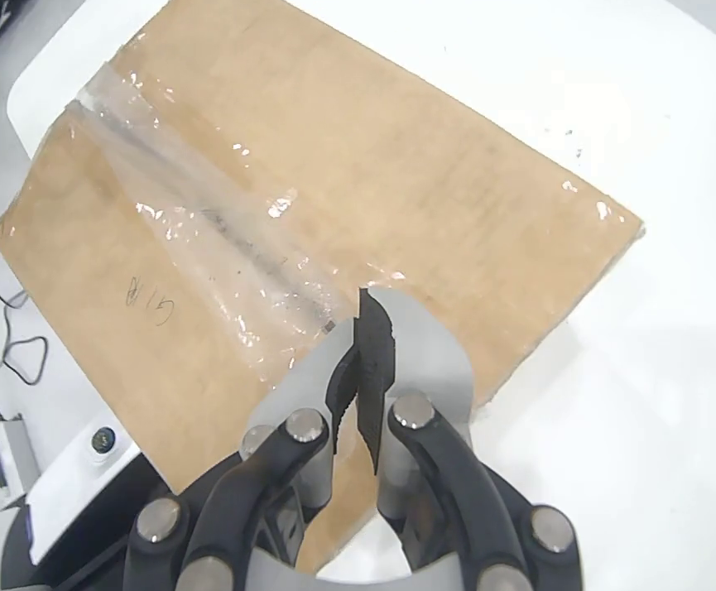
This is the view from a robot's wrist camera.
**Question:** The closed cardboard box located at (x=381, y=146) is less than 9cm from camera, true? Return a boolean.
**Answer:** false

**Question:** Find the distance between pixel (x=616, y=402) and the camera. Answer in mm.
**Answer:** I'd estimate 286mm.

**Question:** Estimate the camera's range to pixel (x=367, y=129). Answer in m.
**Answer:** 0.193m.

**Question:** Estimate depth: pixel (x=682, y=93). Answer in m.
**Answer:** The depth is 0.314m.

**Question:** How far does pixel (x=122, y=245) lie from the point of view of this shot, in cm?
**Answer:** Close to 22.7cm.

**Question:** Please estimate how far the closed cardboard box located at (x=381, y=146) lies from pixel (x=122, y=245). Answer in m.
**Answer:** Roughly 0.155m in a straight line.

